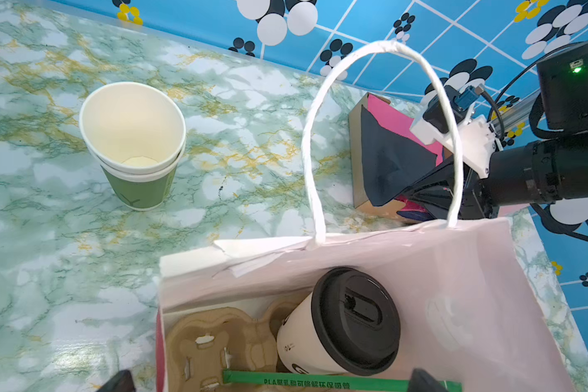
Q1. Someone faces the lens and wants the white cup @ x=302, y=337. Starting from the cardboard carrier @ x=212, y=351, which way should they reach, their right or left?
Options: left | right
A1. left

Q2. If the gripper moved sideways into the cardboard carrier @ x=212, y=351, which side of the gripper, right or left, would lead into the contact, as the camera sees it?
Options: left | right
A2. left

